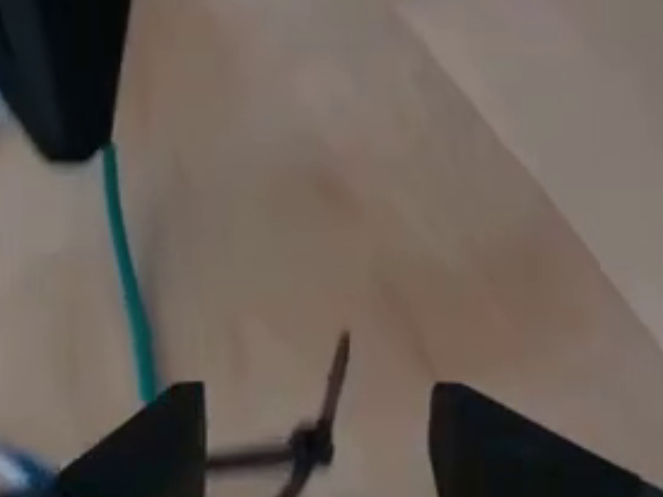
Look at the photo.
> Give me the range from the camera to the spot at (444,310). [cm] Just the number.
19.2
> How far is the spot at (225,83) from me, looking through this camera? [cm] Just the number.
26.6
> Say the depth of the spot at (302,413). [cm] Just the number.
19.0
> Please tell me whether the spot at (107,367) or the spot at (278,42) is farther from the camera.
spot at (278,42)
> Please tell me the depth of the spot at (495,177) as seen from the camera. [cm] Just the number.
20.8
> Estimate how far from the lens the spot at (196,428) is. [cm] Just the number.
8.9
